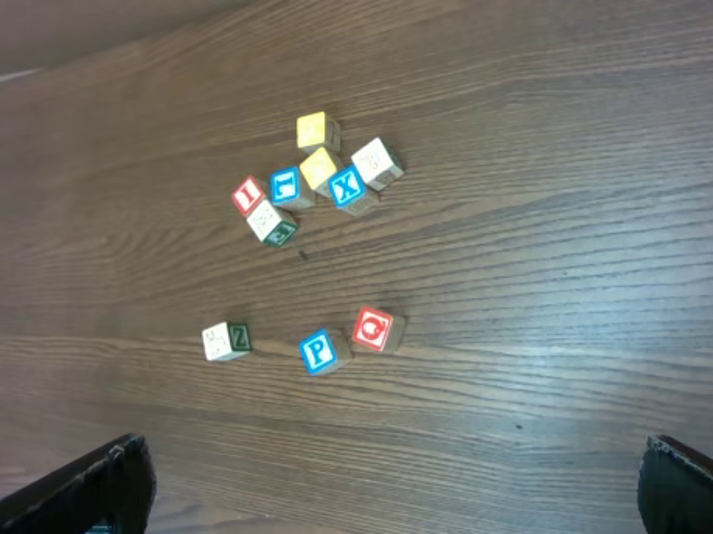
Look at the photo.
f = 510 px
Compute the lateral displacement of the block at (326,356) from the center of the fingertips.
Options: 5.8 cm left | 5.8 cm right
5.8 cm left
Compute the lateral displacement of the cube at (227,336) from the center of the fingertips.
Options: 15.8 cm left | 15.8 cm right
15.8 cm left
how far in front of the tool tip is the block at (326,356), along the approach
Options: 28.6 cm | 50.5 cm | 16.2 cm | 89.1 cm
28.6 cm
